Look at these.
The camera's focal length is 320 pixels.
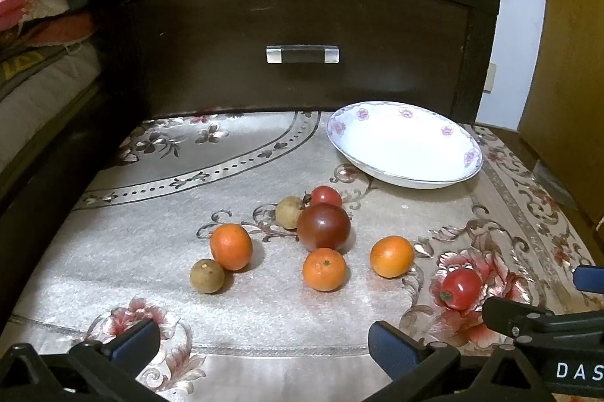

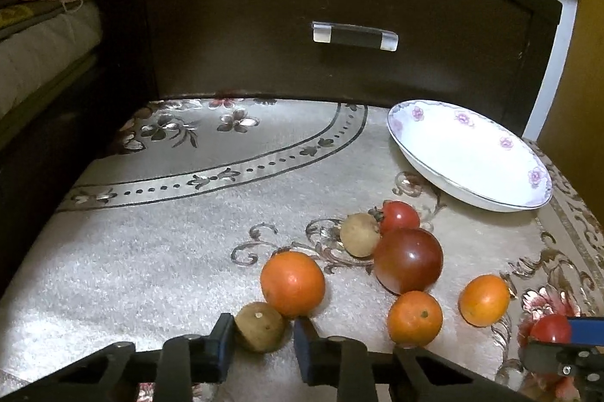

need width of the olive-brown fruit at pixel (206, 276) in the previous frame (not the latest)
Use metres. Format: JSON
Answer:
{"estimate_m": 0.025}
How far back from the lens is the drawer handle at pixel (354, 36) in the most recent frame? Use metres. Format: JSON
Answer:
{"estimate_m": 0.262}
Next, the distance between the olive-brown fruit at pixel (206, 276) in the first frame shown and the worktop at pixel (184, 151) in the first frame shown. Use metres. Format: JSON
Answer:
{"estimate_m": 0.213}
